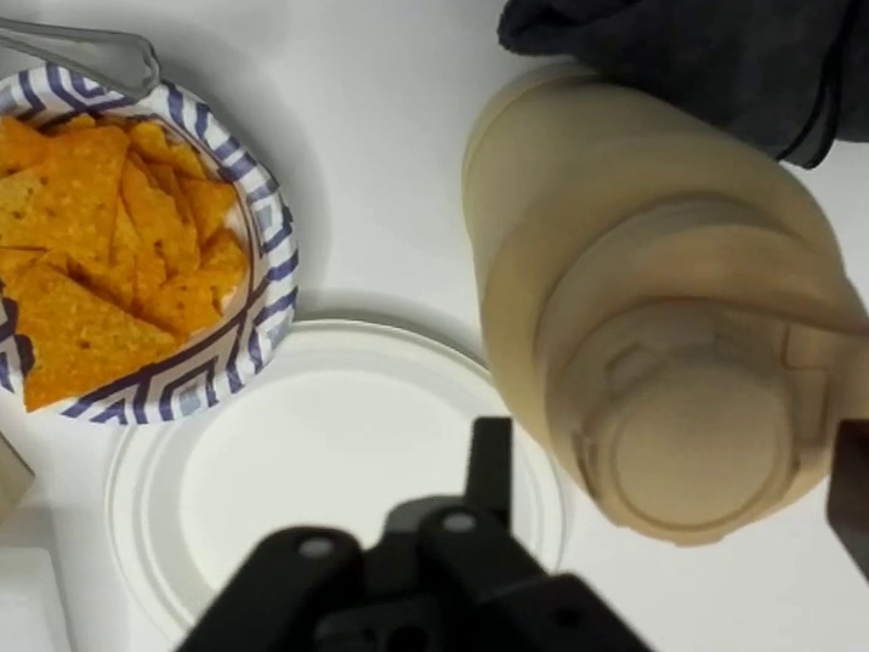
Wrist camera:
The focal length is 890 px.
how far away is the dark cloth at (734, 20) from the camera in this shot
It's roughly 0.312 meters from the lens.

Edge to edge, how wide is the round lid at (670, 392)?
0.040 meters or so.

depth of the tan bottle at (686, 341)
It's roughly 0.154 meters from the lens.

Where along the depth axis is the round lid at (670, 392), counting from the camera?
Somewhere near 0.149 meters.

